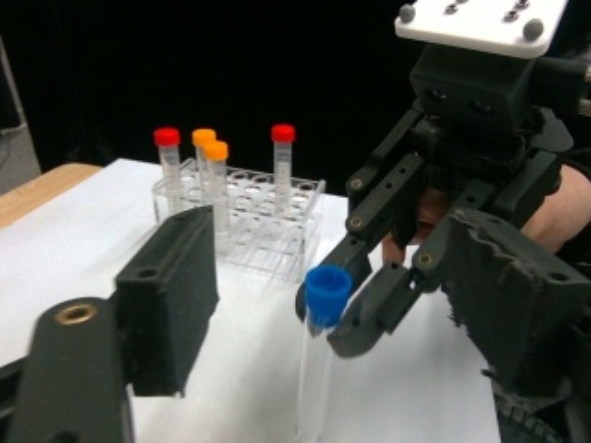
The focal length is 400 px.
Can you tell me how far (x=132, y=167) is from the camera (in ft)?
1.915

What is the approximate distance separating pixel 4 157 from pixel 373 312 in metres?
2.413

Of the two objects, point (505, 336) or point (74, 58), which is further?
point (74, 58)

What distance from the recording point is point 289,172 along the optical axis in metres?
0.403

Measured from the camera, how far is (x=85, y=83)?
128.6 cm

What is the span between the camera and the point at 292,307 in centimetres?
35.9

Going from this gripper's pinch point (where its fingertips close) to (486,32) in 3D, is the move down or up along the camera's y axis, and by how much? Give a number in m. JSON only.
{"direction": "up", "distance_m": 0.075}

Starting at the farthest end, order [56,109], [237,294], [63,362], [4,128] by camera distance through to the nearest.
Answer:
[4,128]
[56,109]
[237,294]
[63,362]

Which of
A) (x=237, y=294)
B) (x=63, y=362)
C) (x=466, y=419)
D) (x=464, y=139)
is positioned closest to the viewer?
(x=63, y=362)

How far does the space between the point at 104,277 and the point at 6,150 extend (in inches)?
86.63

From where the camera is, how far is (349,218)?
182 mm

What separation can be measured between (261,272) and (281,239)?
0.134 feet

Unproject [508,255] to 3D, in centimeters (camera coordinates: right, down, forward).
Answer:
(3.9, 0.6, 7.4)

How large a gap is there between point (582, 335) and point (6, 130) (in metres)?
2.807

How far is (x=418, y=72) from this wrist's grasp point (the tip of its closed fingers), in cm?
9.5

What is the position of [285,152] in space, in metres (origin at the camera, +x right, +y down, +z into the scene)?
(-0.010, -0.067, 0.391)

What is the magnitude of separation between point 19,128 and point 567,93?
282.7 centimetres

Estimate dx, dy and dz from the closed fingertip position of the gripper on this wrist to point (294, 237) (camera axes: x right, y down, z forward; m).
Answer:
(-0.011, 0.009, 0.294)

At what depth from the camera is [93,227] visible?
0.446m

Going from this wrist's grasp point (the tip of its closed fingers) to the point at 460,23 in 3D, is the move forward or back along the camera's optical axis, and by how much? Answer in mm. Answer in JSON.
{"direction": "forward", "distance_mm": 37}

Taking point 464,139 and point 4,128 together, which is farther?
point 4,128

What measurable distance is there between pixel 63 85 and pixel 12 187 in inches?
29.20

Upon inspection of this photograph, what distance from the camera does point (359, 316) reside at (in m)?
0.148

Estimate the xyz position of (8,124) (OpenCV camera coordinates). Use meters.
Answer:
(-1.625, -0.549, 2.232)

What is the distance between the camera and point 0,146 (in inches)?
83.08

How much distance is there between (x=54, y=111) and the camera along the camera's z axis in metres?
1.338

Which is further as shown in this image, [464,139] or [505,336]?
[464,139]
